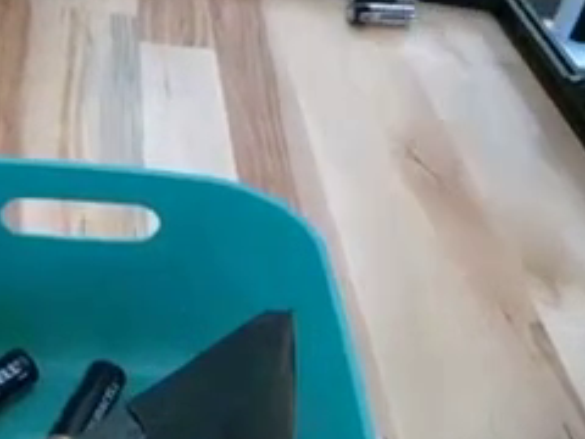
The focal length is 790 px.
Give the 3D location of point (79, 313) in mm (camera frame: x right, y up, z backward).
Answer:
(-72, -32, -278)

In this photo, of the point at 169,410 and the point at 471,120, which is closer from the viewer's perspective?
the point at 169,410

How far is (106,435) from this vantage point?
7.3cm

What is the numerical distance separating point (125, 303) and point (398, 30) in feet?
1.121

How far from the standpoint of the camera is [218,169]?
394 millimetres

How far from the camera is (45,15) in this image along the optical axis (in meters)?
0.465

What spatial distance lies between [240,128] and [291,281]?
18.7 cm

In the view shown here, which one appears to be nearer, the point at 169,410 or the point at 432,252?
the point at 169,410

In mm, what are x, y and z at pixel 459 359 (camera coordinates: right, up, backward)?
(71, -59, -330)

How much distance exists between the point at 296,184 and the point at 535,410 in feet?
0.522

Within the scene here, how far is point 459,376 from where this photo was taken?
32.3 centimetres

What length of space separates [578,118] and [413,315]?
230 mm

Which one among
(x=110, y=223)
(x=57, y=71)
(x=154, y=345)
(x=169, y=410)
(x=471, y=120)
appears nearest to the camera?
(x=169, y=410)

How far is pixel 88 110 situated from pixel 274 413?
33.8 centimetres

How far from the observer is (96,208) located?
1.163 feet

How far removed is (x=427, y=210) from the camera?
402 mm

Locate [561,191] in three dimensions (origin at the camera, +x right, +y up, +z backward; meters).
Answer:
(0.156, 0.016, -0.442)

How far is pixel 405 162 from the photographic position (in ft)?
1.417

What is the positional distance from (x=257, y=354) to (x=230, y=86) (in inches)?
14.71

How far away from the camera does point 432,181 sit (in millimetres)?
424

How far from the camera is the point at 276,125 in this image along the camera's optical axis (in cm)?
43.3

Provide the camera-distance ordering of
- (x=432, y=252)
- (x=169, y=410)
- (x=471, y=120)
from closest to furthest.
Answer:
(x=169, y=410)
(x=432, y=252)
(x=471, y=120)
